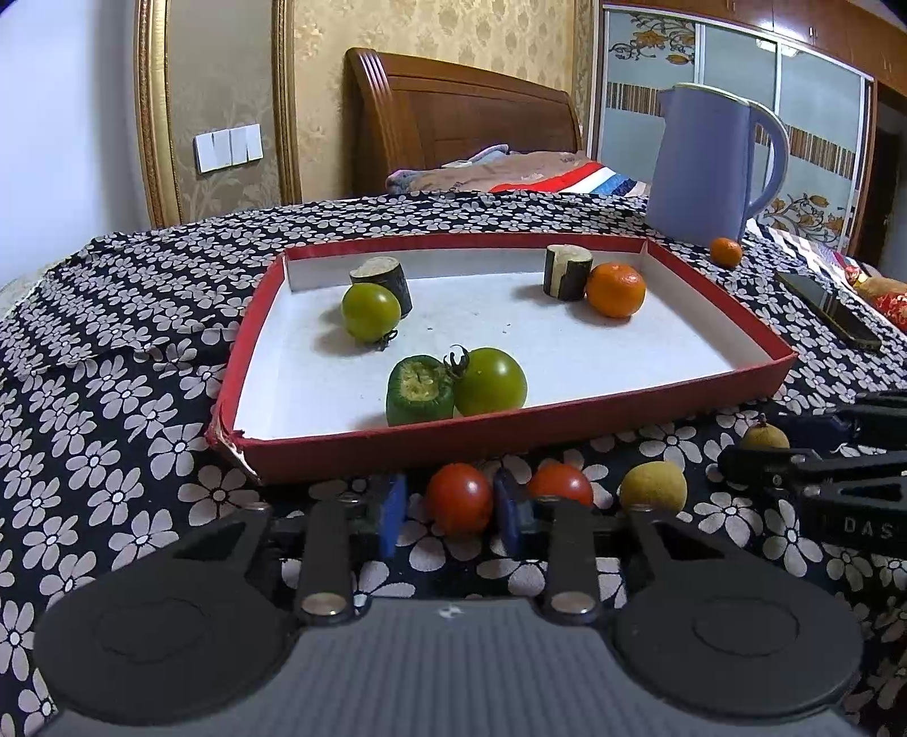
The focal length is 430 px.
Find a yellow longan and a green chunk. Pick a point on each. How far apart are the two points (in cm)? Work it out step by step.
Yellow longan: pixel (652, 486), depth ≈ 14.8 cm
Green chunk: pixel (418, 390), depth ≈ 17.7 cm
Offset across the image ≈ 9.9 cm
Depth offset = 17.7 - 14.8 = 2.9 cm
Total distance = √(offset across the image² + depth offset²) = √(9.9² + 2.9²) = 10.3 cm
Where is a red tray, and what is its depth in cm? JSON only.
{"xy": [510, 439], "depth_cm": 17.3}
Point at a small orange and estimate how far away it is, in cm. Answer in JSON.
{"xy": [726, 252], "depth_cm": 41.7}
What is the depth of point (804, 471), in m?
0.12
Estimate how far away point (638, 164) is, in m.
2.91
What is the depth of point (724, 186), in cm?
44.3
